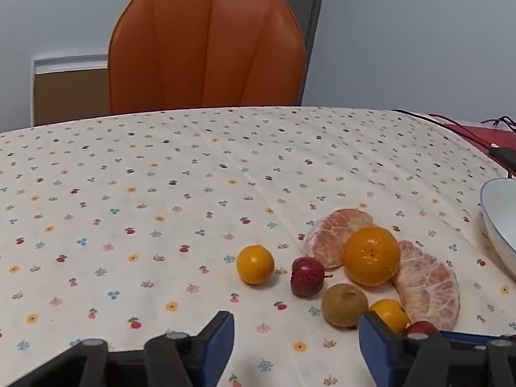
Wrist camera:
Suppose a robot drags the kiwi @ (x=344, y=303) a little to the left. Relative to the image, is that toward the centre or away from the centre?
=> Toward the centre
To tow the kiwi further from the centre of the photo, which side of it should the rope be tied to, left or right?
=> Right
